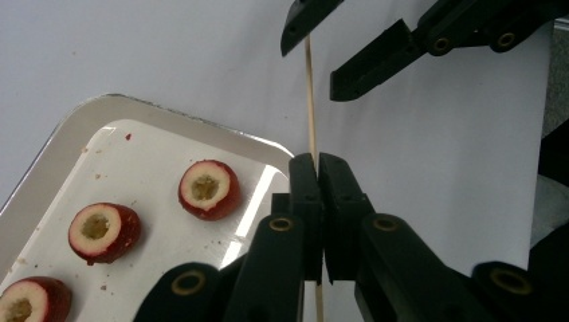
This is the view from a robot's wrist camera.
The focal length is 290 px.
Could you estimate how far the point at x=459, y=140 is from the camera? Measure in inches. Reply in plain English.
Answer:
It's about 6.6 inches away.
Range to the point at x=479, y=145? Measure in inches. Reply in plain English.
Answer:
Roughly 6.5 inches from the viewpoint.
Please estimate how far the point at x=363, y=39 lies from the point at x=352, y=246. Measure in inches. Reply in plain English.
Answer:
Roughly 6.4 inches.
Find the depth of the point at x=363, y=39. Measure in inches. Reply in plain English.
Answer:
Roughly 7.7 inches.
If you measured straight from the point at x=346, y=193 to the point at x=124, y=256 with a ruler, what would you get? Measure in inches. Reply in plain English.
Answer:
Best guess: 5.3 inches.
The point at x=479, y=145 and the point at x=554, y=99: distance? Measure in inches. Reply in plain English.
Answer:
That's roughly 29.2 inches.
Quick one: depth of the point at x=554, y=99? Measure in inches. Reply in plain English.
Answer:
Its depth is about 26.6 inches.
